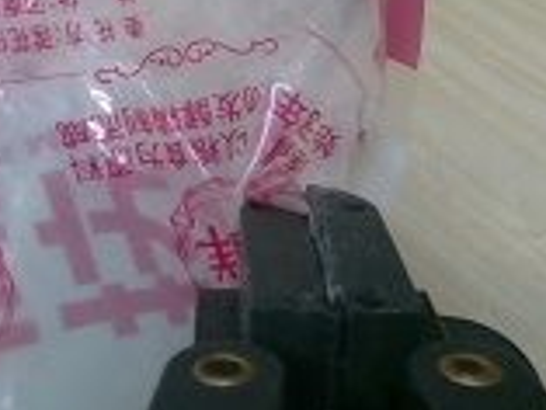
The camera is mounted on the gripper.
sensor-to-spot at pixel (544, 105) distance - 25.7 centimetres
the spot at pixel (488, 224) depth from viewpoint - 24.3 centimetres
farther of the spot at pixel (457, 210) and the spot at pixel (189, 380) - the spot at pixel (457, 210)
